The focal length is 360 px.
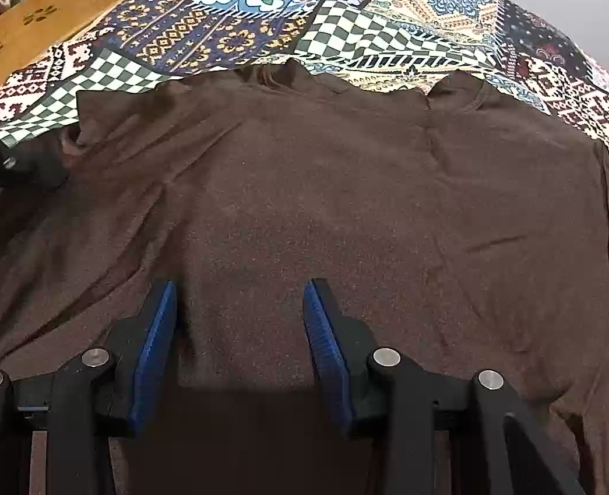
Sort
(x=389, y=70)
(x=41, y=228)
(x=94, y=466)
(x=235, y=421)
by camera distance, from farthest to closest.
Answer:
(x=389, y=70) → (x=41, y=228) → (x=235, y=421) → (x=94, y=466)

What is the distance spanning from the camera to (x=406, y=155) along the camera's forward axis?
0.565 ft

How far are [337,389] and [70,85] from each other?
379 millimetres

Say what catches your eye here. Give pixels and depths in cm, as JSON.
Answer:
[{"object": "tan cloth", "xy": [15, 44], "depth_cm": 37.3}, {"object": "patchwork bedspread", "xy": [266, 9], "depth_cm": 34.9}, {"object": "brown shirt", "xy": [335, 201], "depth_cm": 14.8}]

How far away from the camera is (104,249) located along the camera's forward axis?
0.425ft

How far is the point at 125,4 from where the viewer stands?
34.4 cm

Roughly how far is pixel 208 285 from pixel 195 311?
10 mm

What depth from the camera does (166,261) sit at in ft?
0.414

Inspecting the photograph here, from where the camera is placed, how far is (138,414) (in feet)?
0.209

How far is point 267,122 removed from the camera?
0.181 m

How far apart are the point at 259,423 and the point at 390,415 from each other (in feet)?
0.156

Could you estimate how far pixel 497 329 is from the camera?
0.388ft

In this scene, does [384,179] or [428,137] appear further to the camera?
[428,137]

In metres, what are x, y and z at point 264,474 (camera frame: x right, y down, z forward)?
(-0.008, 0.067, 0.090)

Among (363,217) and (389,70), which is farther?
(389,70)

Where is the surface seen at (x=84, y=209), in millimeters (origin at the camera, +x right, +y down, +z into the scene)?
(-100, -15, 142)

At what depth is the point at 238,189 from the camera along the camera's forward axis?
0.147 m

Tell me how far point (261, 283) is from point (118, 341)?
5.2cm
